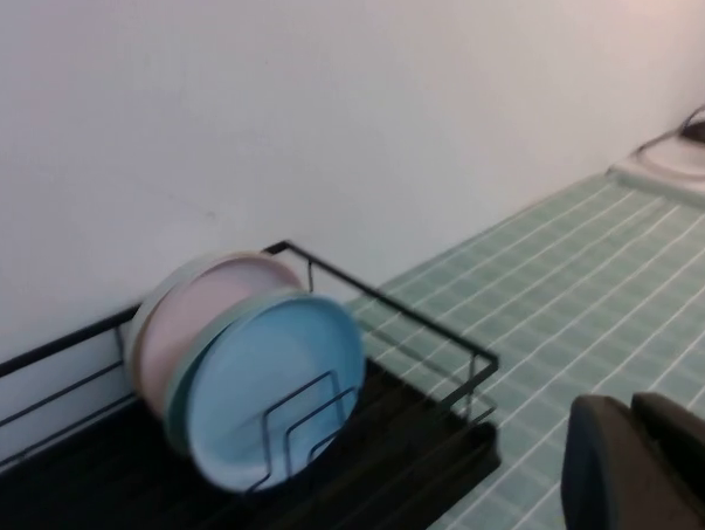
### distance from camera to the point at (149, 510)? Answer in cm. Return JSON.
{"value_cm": 60.5}

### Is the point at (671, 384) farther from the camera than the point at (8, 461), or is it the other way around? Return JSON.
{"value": "point at (671, 384)"}

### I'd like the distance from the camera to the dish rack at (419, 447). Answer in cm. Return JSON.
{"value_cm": 66.0}

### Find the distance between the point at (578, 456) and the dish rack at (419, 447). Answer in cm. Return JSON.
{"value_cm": 57.0}

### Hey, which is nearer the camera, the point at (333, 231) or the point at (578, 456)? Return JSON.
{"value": "point at (578, 456)"}

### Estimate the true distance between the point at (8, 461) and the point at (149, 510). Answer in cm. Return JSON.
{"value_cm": 15.1}

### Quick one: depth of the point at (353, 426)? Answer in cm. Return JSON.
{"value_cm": 69.1}

